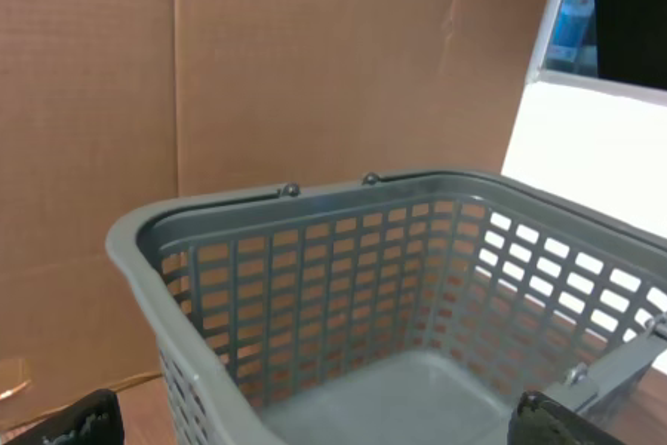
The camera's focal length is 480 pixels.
What distance is the cardboard box at (117,95) from the robot's fingertips?
(A) 0.759 m
(B) 0.412 m
(C) 0.121 m
(D) 0.224 m
B
